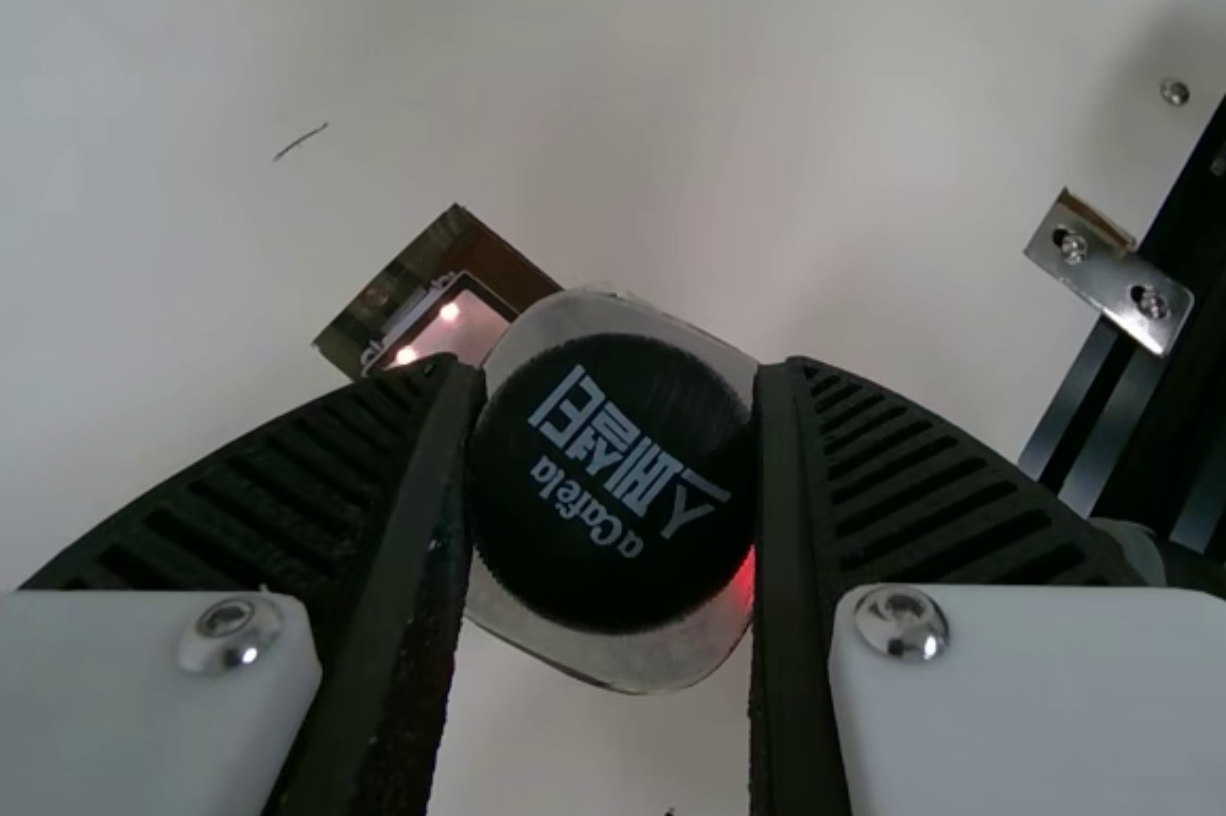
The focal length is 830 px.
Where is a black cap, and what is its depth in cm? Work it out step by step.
Pixel: (609, 492)
Edges: (611, 335), (611, 630)
Span in pixels = 630 - 335 = 295 px
Real span ~ 3.8 cm
Distance from the camera = focal length * real span / span in pixels = 830 * 3.8 / 295 = 10.7 cm
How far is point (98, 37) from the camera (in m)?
0.299
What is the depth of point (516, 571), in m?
0.108
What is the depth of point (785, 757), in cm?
6.4
